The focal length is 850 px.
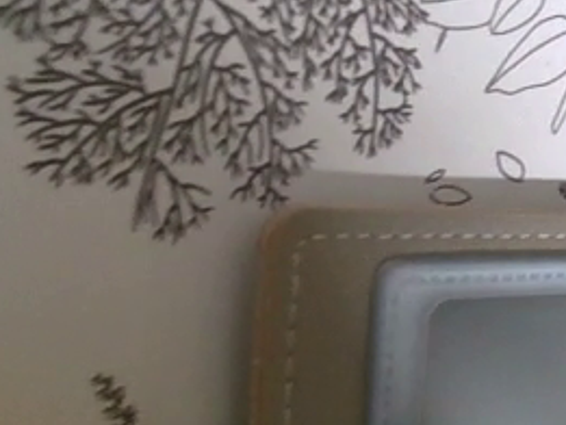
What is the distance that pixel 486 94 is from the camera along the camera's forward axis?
107mm

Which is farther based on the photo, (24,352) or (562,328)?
(562,328)

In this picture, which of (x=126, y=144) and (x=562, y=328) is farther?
(x=562, y=328)

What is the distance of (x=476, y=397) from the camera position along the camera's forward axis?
106 millimetres

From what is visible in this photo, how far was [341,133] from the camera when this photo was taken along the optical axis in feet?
0.32

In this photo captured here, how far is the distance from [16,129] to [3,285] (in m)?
0.01

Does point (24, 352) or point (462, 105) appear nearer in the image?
point (24, 352)

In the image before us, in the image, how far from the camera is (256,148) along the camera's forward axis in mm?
94

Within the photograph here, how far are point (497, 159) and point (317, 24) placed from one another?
3.1cm

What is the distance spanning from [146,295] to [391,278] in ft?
0.10

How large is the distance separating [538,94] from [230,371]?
0.05 m

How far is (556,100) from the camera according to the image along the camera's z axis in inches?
4.42

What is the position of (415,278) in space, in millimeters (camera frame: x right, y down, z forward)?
(16, 8, 101)

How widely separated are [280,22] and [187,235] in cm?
2.5

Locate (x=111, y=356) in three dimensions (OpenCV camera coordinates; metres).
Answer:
(-0.018, 0.015, 0.089)

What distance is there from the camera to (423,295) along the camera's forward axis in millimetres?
102

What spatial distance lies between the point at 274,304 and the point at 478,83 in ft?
0.13

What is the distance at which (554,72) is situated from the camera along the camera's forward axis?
11.2 centimetres

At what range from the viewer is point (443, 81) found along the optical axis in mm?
104

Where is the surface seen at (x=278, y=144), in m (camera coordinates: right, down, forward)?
(0.000, -0.008, 0.095)

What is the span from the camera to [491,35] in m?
0.11
